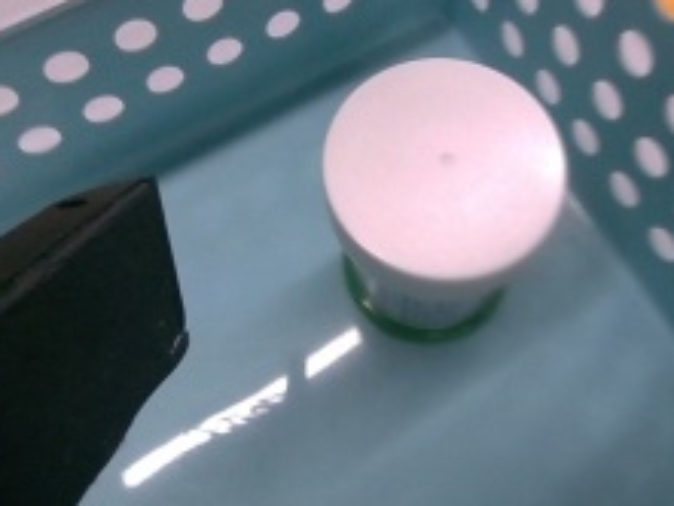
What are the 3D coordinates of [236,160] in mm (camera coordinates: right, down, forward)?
(-24, -23, 174)

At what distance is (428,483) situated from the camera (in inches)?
5.68

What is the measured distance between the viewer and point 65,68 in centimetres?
14.6

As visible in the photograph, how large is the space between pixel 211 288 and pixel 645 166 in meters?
0.102

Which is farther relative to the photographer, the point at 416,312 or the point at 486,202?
the point at 416,312

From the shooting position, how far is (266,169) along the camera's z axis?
172 mm

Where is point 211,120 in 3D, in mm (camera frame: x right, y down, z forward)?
(-31, -34, 177)

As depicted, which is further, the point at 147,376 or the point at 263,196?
the point at 263,196

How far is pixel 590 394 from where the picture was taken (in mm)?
146

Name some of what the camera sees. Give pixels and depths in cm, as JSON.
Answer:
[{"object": "small white-lidded jar", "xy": [443, 187], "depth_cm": 10.7}]

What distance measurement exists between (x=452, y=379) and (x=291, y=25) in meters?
0.092

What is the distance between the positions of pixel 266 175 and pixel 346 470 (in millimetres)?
74

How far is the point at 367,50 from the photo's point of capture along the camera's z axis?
0.180m

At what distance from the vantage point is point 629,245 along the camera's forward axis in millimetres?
147

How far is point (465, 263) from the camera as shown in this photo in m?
0.103

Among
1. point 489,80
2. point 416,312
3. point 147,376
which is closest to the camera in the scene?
point 147,376

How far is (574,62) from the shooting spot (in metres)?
0.134
